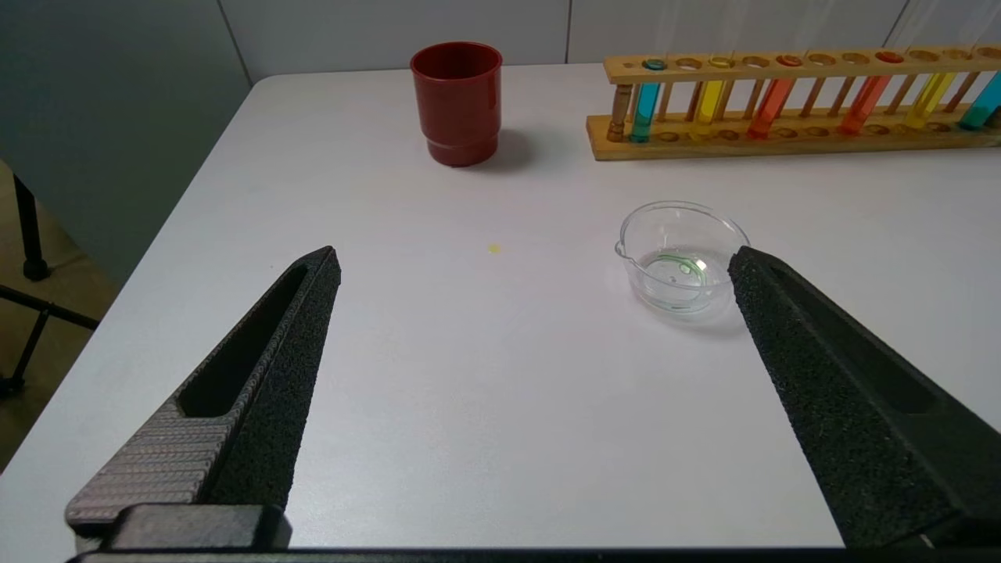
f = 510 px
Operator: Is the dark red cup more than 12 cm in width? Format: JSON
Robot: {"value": false}
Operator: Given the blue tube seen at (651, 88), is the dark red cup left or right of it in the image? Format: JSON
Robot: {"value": "left"}
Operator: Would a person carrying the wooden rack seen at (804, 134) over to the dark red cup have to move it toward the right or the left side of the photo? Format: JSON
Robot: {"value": "left"}
